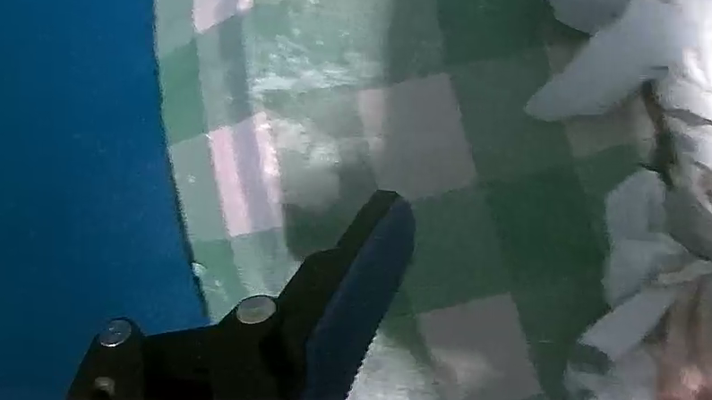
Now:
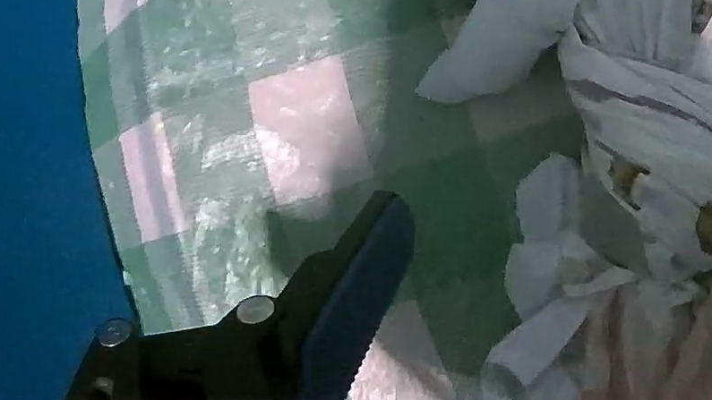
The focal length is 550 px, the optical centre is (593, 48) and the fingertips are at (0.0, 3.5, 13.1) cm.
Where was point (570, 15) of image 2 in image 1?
[673, 55]
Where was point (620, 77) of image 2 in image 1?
[711, 107]
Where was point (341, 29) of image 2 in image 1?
[450, 49]
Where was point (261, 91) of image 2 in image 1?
[370, 100]
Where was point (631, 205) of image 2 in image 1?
out of view
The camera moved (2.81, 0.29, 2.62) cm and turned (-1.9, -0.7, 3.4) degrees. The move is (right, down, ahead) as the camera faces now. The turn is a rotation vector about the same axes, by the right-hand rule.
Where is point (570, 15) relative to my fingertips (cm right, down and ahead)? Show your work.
Same point in image 1: (673, 55)
Lens distortion: small
Corrected for the turn = (673, 55) rotated by (1.9, 0.7, -3.4) degrees = (680, 32)
Parallax in x = 680 - 570 = 110 px
Pixels from centre = 680 - 593 = 87 px
Depth = (focal length * move right - pixels from centre * move ahead) / parallax = (550 * 2.81 - 87 * 2.62) / 110 = (1545.5 - 227.94) / 110 = 1317.56 / 110 = 12.0 cm
Right of the camera = (x - centre x) * depth / focal length = (570 - 593) * 12.0 / 550 = -0.5 cm
Down from the camera = (y - centre y) * depth / focal length = (15 - 48) * 12.0 / 550 = -0.7 cm
From the fingertips = (right, down, depth) - fingertips = (-0.5, -0.7, 12.0) - (0.0, 3.5, 13.1) = (-0.5, -4.2, -1.1) cm
Between the fingers? no
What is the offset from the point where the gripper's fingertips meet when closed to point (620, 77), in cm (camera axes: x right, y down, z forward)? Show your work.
Same point in image 1: (711, 107)
Lens distortion: small
Corrected for the turn = (711, 107) rotated by (1.9, 0.7, -3.4) degrees = (720, 81)
Parallax in x = 720 - 620 = 100 px
Pixels from centre = 720 - 593 = 127 px
Depth = (focal length * move right - pixels from centre * move ahead) / parallax = (550 * 2.81 - 127 * 2.62) / 100 = (1545.5 - 332.74) / 100 = 1212.76 / 100 = 12.1 cm
Right of the camera = (x - centre x) * depth / focal length = (620 - 593) * 12.1 / 550 = 0.6 cm
Down from the camera = (y - centre y) * depth / focal length = (77 - 48) * 12.1 / 550 = 0.6 cm
From the fingertips = (right, down, depth) - fingertips = (0.6, 0.6, 12.1) - (0.0, 3.5, 13.1) = (0.6, -2.9, -1.0) cm
Between the fingers? no
